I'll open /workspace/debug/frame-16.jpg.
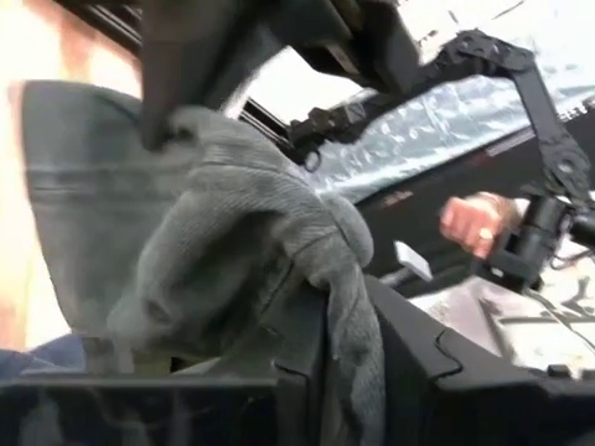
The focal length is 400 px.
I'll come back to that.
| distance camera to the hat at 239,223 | 10.1 centimetres. |
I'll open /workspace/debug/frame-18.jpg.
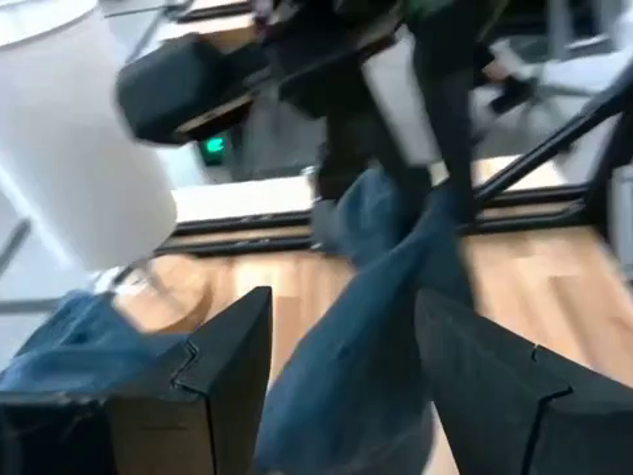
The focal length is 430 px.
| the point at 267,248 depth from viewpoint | 71.6 centimetres. |
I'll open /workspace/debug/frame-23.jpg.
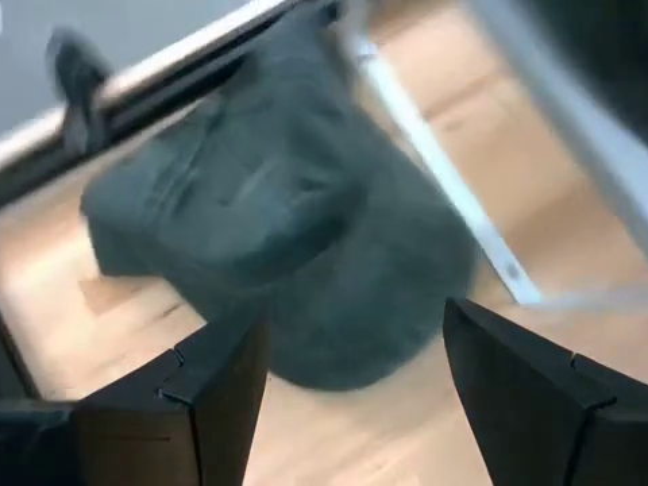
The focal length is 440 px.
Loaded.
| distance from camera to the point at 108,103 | 28.8 centimetres. |
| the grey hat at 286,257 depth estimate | 25.2 centimetres. |
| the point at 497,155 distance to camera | 30.5 centimetres. |
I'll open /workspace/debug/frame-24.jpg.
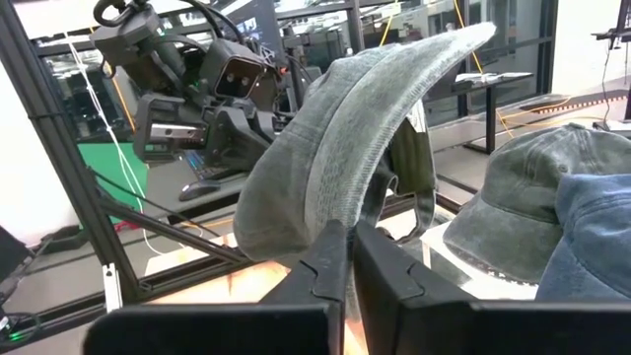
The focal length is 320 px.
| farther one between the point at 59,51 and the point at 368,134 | The point at 59,51. |
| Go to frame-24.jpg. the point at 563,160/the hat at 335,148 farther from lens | The point at 563,160. |
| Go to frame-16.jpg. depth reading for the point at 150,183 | 14.4 centimetres. |
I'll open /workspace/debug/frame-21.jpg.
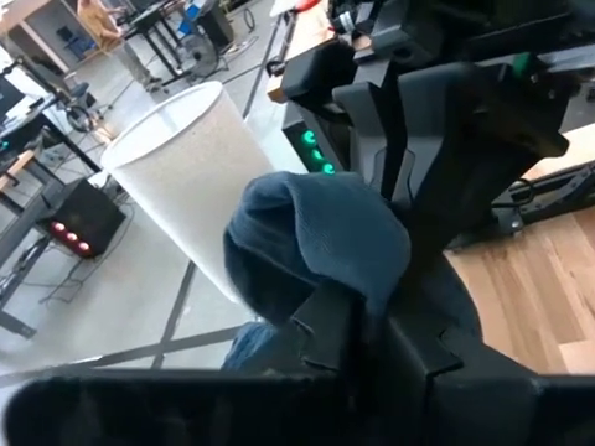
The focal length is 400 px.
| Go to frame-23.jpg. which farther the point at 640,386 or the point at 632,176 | The point at 632,176. |
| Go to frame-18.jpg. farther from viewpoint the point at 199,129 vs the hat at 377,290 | The point at 199,129. |
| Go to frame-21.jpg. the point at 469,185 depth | 13.6 centimetres. |
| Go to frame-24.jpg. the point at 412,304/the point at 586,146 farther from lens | The point at 586,146. |
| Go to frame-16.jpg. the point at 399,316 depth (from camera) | 7.7 centimetres. |
